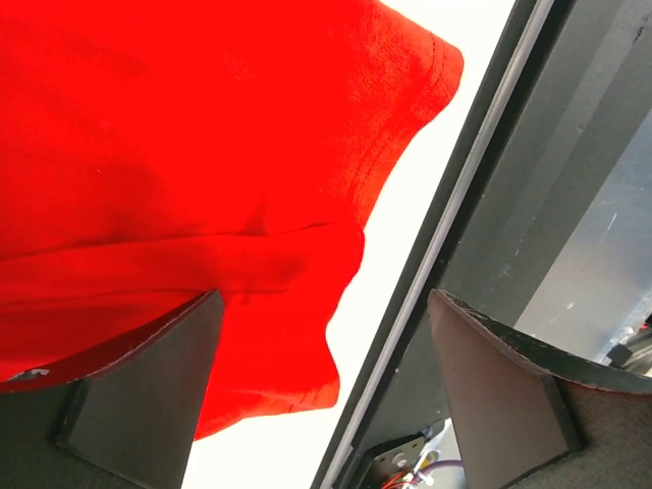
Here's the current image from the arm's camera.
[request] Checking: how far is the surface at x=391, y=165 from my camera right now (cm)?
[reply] Around 17.0cm.
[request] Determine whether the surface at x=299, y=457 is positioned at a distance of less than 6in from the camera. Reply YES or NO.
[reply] NO.
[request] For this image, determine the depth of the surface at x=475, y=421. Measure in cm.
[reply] Around 10.4cm.
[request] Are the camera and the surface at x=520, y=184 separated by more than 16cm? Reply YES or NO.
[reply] YES.
